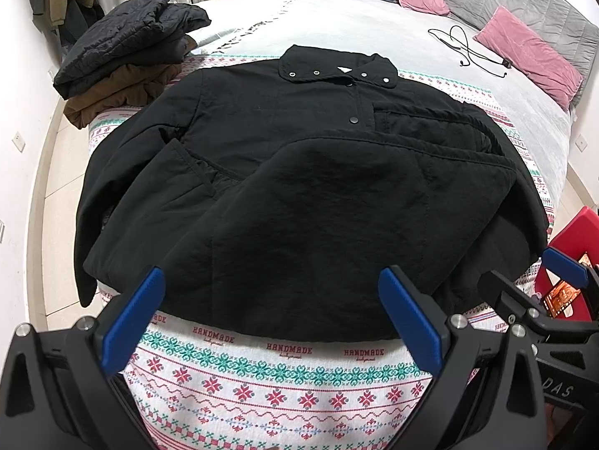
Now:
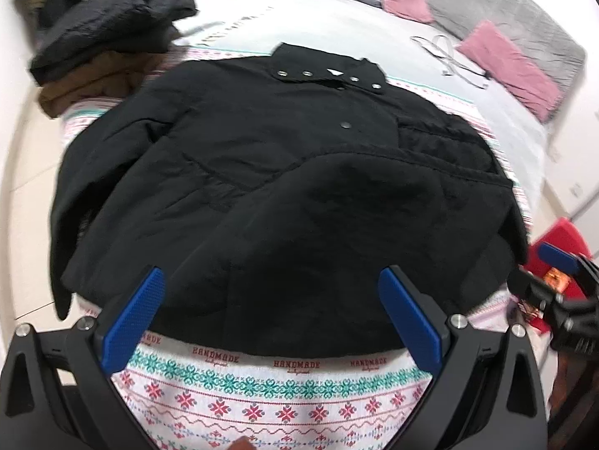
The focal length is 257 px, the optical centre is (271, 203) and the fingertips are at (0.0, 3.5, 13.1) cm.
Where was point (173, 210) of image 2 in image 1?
[177, 202]
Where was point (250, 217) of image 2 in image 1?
[230, 202]
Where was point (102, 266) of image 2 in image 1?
[116, 252]
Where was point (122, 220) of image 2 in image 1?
[134, 212]
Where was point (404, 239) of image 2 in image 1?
[377, 220]
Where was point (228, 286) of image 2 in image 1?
[212, 263]
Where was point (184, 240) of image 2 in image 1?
[184, 227]
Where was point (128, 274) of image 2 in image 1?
[135, 258]
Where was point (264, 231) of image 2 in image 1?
[239, 213]
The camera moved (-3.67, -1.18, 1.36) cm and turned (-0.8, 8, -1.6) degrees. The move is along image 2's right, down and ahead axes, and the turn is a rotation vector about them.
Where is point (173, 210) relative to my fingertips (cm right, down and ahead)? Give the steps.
In image 1: (177, 202)
Lens distortion: small
With the camera's turn undone = (177, 202) rotated by (0.8, -8, 1.6) degrees = (134, 195)
Shift in x = 134 - 173 = -39 px
Pixels from centre = 134 - 271 = -137 px
Depth = (focal length * move right - pixels from centre * move ahead) / shift = (257 * (-3.67) - (-137) * 1.36) / (-39) = (-943.19 - (-186.32)) / (-39) = -756.87 / (-39) = 19.4 cm
Right of the camera ≈ -7.9 cm
Down from the camera ≈ 0.6 cm
From the fingertips = (right, down, depth) - fingertips = (-7.9, 0.6, 19.4) - (0.0, 3.5, 13.1) = (-7.9, -2.9, 6.3) cm
Between the fingers? no
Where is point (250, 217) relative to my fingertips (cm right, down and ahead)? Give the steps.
In image 1: (230, 202)
Lens distortion: small
With the camera's turn undone = (230, 202) rotated by (0.8, -8, 1.6) degrees = (192, 197)
Shift in x = 192 - 250 = -58 px
Pixels from centre = 192 - 271 = -79 px
Depth = (focal length * move right - pixels from centre * move ahead) / shift = (257 * (-3.67) - (-79) * 1.36) / (-58) = (-943.19 - (-107.44)) / (-58) = -835.75 / (-58) = 14.4 cm
Right of the camera = (x - centre x) * depth / focal length = (250 - 271) * 14.4 / 257 = -1.2 cm
Down from the camera = (y - centre y) * depth / focal length = (217 - 203) * 14.4 / 257 = 0.8 cm
From the fingertips = (right, down, depth) - fingertips = (-1.2, 0.8, 14.4) - (0.0, 3.5, 13.1) = (-1.2, -2.7, 1.3) cm
Between the fingers? no
